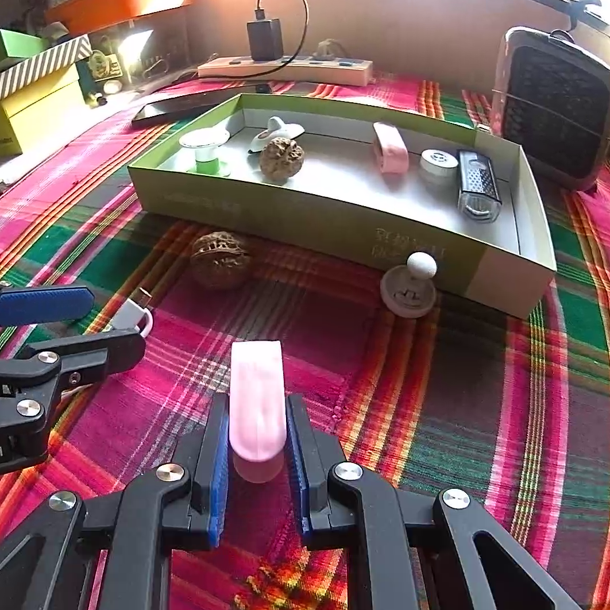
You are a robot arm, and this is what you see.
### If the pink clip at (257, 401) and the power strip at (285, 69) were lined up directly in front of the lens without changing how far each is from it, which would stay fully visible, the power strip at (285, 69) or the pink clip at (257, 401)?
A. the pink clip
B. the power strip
A. the pink clip

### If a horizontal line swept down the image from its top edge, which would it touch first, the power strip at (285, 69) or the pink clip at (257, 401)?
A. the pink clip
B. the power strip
B. the power strip

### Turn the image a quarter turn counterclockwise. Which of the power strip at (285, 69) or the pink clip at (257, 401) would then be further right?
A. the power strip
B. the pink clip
B. the pink clip

